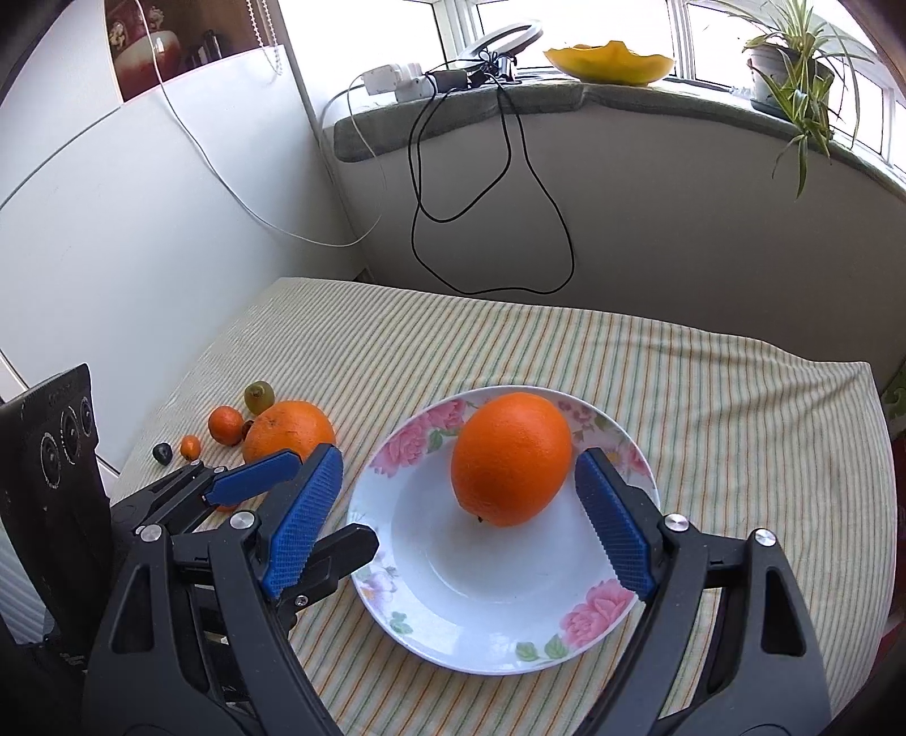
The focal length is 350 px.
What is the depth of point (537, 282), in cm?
55.2
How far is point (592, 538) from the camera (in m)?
0.170
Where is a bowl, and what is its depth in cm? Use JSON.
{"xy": [453, 589], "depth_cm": 16.9}
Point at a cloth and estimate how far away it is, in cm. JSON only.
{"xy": [708, 408], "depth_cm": 21.1}
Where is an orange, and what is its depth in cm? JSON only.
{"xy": [510, 459], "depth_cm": 16.5}
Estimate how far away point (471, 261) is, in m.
0.578
